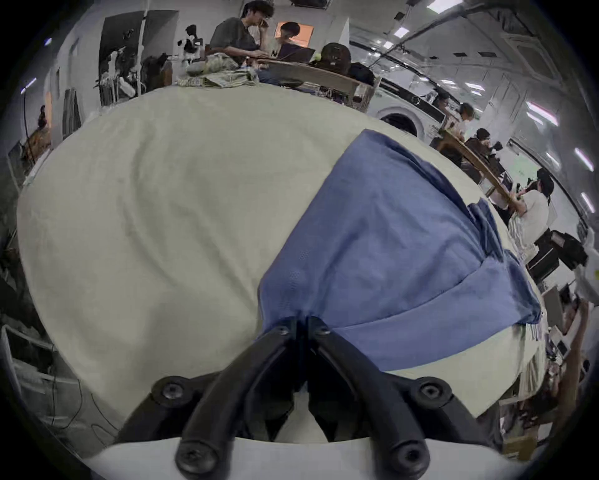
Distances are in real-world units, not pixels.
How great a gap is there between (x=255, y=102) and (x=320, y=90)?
1.79 metres

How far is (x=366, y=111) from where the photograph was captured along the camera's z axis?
3.359ft

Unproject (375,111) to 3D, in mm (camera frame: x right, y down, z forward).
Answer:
(558, -950, 1002)

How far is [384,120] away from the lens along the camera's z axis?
1.05 meters

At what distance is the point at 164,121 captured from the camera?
210 millimetres

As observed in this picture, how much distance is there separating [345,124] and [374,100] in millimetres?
1006

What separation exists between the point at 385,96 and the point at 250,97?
3.629 feet

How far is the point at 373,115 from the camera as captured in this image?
1033 mm

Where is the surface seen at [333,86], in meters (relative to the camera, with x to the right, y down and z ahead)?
(0.258, -1.191, 1.023)

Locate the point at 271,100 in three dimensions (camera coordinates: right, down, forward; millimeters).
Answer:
(-77, -381, 382)

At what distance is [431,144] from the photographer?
104.6cm

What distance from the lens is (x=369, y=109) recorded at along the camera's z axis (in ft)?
3.30

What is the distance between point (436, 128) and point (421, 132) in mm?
140

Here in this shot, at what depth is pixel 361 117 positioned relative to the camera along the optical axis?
1.825 feet

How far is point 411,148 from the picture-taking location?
0.46 meters

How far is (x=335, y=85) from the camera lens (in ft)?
3.28

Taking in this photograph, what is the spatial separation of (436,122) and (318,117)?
4.195 ft
